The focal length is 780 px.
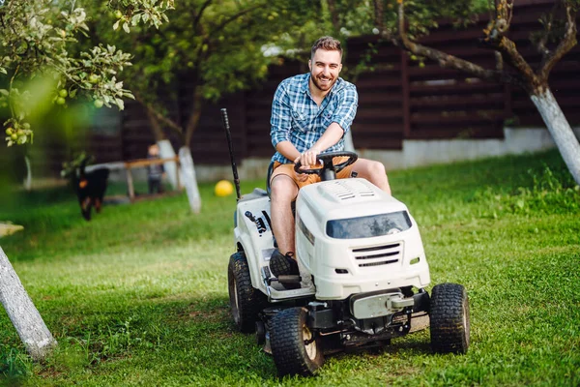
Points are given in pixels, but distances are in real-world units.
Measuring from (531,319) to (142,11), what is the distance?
313 centimetres

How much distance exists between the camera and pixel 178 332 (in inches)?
207

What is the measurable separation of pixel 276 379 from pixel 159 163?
1122cm

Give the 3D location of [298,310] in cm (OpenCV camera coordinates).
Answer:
(4, 60, 400)

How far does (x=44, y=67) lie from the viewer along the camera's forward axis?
18.0 ft

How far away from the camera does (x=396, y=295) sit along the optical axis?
153 inches

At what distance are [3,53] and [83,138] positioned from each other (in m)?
12.5

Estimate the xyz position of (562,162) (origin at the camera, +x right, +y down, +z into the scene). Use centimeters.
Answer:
(343, -40, 978)

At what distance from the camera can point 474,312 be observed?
4.91 meters

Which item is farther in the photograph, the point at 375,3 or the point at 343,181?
the point at 375,3

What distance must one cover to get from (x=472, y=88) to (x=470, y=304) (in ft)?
27.0

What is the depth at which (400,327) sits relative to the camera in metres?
4.09

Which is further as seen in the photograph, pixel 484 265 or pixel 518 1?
pixel 518 1

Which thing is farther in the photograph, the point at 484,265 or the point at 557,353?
the point at 484,265

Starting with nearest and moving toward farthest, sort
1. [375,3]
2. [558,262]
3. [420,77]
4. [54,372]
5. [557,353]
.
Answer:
[557,353] → [54,372] → [558,262] → [375,3] → [420,77]

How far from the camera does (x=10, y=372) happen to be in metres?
4.52

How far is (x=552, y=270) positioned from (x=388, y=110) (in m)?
8.49

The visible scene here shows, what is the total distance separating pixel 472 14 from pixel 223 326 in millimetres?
6268

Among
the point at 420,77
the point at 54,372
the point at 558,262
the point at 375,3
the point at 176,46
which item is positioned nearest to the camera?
the point at 54,372

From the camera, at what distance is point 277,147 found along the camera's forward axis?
4.72m

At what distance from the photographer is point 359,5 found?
9203mm

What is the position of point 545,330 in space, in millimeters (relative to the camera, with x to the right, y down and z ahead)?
(1425, 762, 4324)

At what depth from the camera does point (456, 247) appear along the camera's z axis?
7191mm
